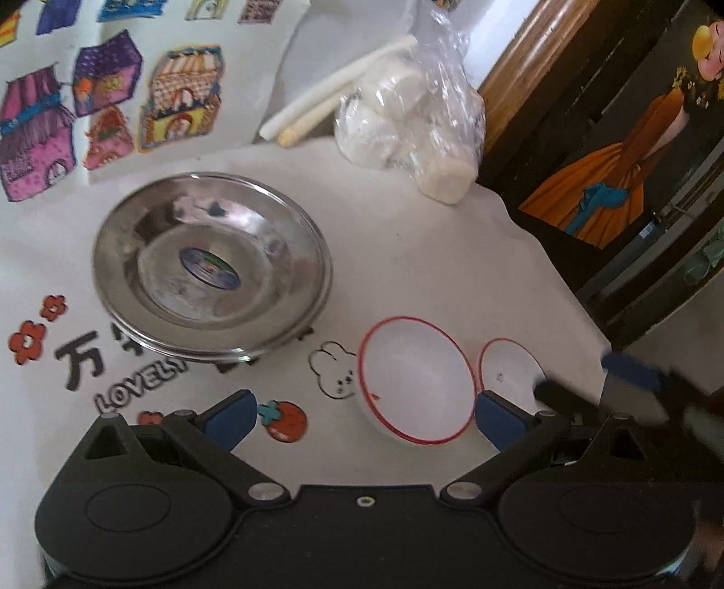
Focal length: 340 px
Prompt: How much distance separates the camera from the stacked steel plates @ <212, 265>? (Unit: m) Leave out the unit.
Response: 0.223

Prompt: How far off is the spot at pixel <77, 264> from whoever took this picture? (Unit: m) Leave out the unit.
Response: 0.178

Prompt: How far is it from the stacked steel plates @ <212, 265> over to the printed tablecloth @ <430, 253>? (Unit: m) Leave out the unit.
Response: 0.227

Prompt: I'd like the distance from the camera to the spot at pixel <424, 375>. (Unit: m) Leave out the unit.
Response: 0.254

Prompt: What's the z-distance of the printed tablecloth @ <430, 253> from the camera? (Unit: m) Leave out the unit.
Response: 0.359

